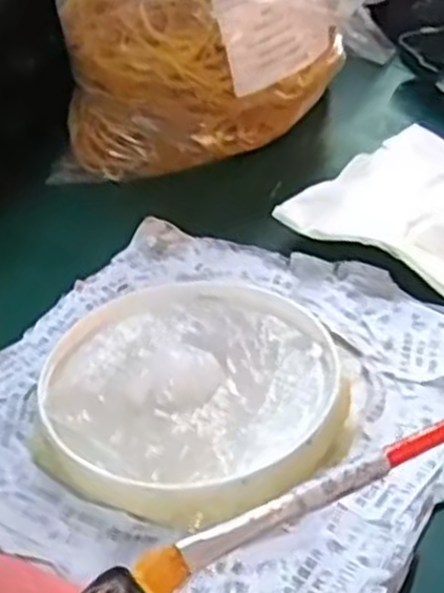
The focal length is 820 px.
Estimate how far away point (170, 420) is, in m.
0.327
